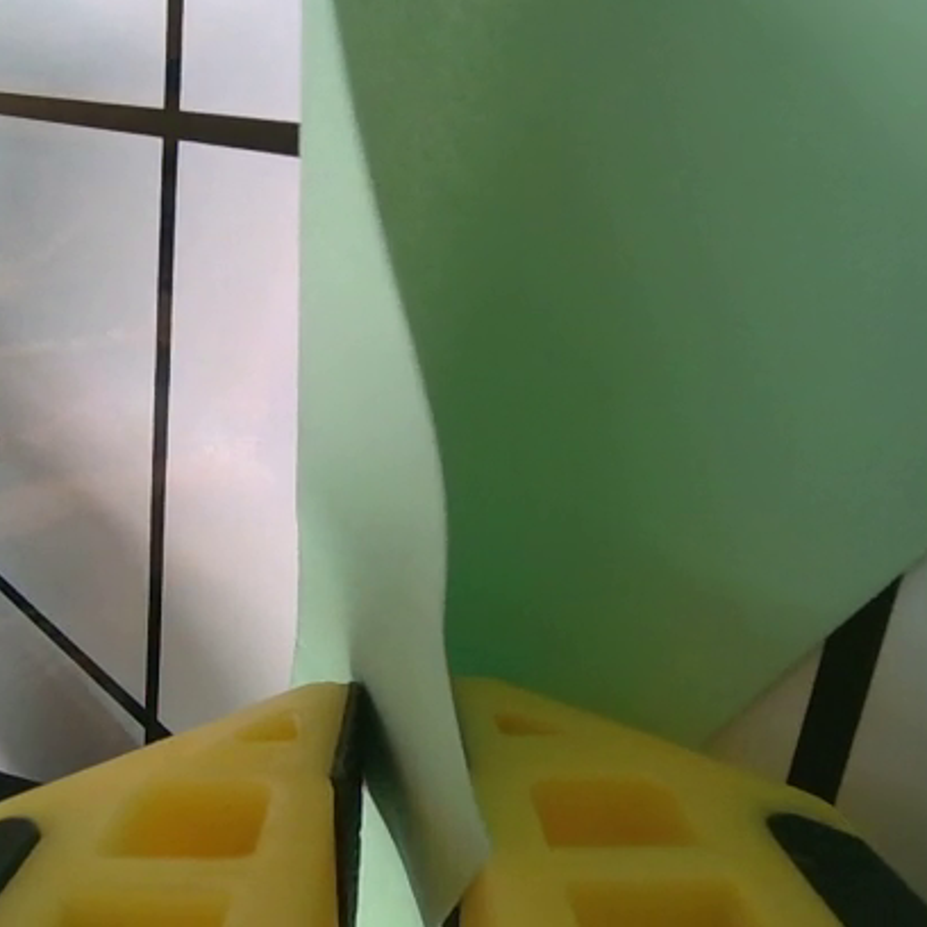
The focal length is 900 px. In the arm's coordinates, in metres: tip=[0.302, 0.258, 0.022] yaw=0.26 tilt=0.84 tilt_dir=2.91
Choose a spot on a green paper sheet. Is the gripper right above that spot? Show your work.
Green paper sheet: at (705, 146)
Spot straight below the gripper: (398, 727)
Error right in the image ≈ 0.030 m
Error up in the image ≈ 0.056 m
Image right, in the arm's axes = (cos(yaw), sin(yaw)) = (cos(0.26), sin(0.26)) = (0.966, 0.257)
Image up, in the arm's axes = (-sin(yaw), cos(yaw)) = (-0.257, 0.966)
Move = error right * image right + error up * image up = 0.030 * (0.966, 0.257) + 0.056 * (-0.257, 0.966) = (0.015, 0.062) m
New position = tip + move = (0.302, 0.258) + (0.015, 0.062) = (0.317, 0.320) m
Length of the move = sqrt(0.015^2 + 0.062^2) = 0.064 m
Lined up (within 0.02 m)? 0.064 >= 0.02, so no
